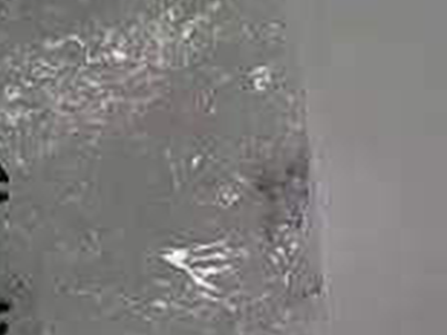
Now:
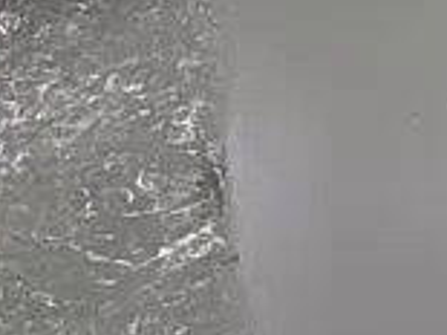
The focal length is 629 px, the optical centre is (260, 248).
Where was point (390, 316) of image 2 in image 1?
out of view
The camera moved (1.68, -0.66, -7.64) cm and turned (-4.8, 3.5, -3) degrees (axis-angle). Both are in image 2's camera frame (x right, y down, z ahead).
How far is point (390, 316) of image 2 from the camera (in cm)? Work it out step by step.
Match in image 1: out of view, so can't triangulate
Estimated depth ≈ 29.7 cm
